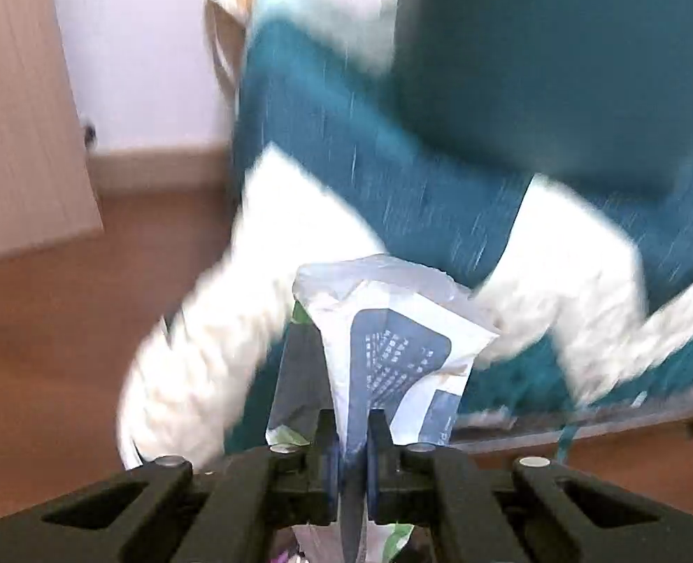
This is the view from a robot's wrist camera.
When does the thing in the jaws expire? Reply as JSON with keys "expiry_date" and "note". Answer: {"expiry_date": null, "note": "can't tell from the photo, no readable date"}
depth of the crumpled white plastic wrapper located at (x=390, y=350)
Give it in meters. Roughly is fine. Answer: ~0.15 m
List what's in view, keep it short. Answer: gripper jaws, crumpled printed wrapper, blue-teal fabric-like covering, cream fluffy trim, dark teal object at top right, brown floor, white wall with baseboard, light wood panel
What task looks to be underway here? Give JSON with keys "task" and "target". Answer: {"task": "picking up or carrying litter", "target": "crumpled plastic wrapper"}
